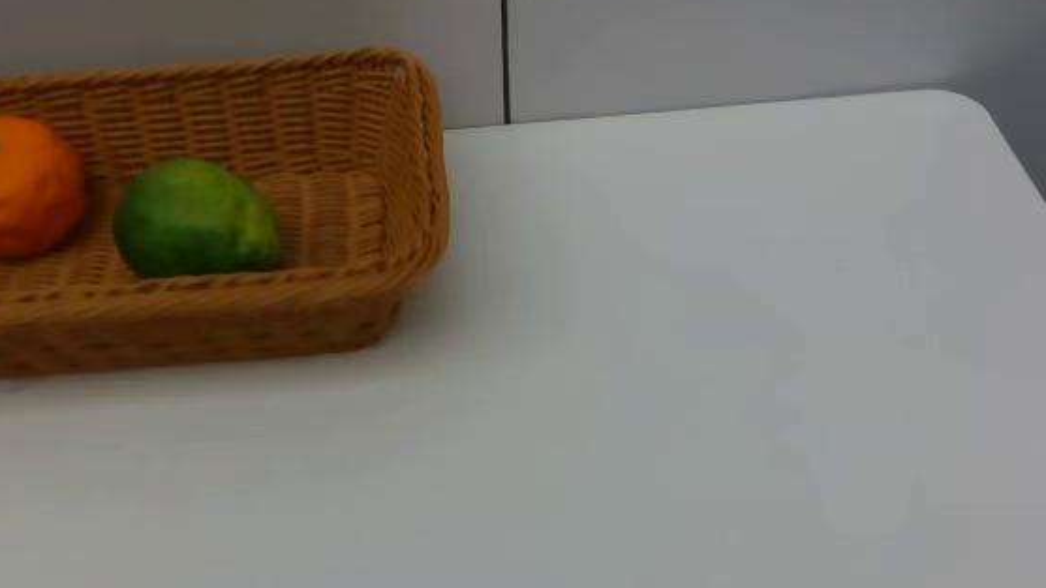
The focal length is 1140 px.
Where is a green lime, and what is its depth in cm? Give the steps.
Pixel: (192, 216)
Edges: (115, 221), (274, 212)
Size in pixels = sqrt((274 - 115)**2 + (221 - 212)**2) = 159 px
Actual size ~ 7.7 cm
Distance from the camera = focal length * actual size / size in pixels = 1140 * 7.7 / 159 = 55.2 cm
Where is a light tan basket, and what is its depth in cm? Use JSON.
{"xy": [406, 181], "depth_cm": 60.0}
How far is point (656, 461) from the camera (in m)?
0.509
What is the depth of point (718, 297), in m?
0.585
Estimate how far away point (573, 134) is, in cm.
69.5
